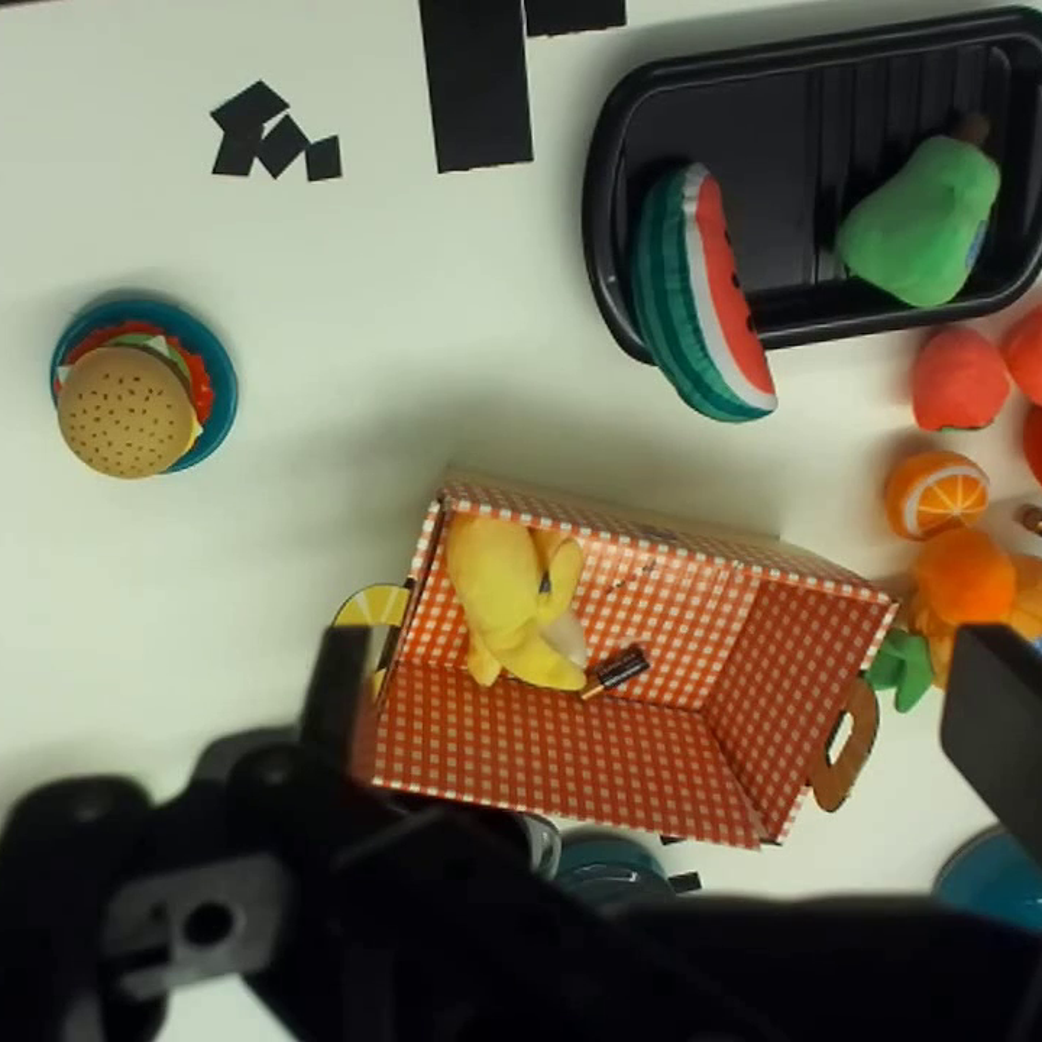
- If you rotated this photo by 180 degrees, would the yellow plush at (511, 566) be the higher of the two, compared with the toy burger at (145, 381)? Answer in JSON.
- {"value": "yes"}
- If this photo were mirrored left to right, would the part of the box at (685, 757) end up on the right half? Answer in JSON.
- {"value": "no"}
